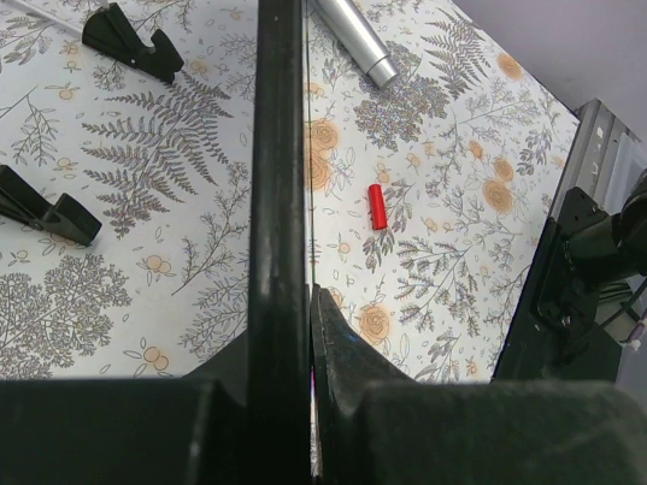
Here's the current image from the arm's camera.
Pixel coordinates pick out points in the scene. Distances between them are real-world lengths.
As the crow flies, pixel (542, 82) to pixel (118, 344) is 66.4cm.
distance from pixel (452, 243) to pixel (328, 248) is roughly 13.2cm
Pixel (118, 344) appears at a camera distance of 28.4cm.
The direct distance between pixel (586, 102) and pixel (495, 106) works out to 21.3cm.
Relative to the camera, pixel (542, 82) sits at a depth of 68.4cm.
